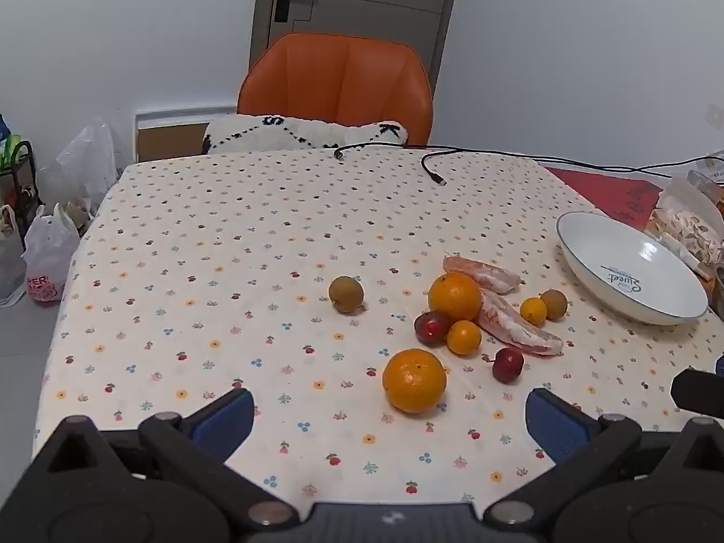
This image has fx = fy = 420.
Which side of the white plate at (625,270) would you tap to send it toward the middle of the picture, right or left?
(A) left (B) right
B

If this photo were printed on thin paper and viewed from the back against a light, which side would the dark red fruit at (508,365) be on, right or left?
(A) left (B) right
A

